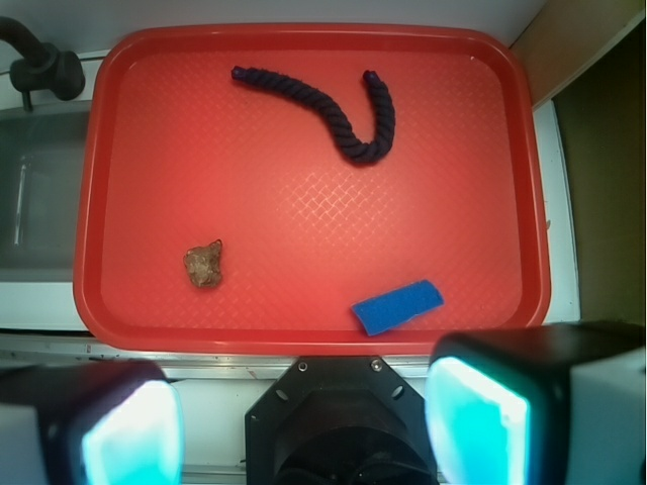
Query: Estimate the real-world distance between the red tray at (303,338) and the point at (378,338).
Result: 2.4 in
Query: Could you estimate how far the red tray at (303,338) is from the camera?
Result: 10.8 in
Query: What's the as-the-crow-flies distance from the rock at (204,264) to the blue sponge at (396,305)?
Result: 6.3 in
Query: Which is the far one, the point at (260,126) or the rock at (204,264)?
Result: the point at (260,126)
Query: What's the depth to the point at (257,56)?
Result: 12.3 in
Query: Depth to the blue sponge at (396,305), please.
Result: 10.9 in
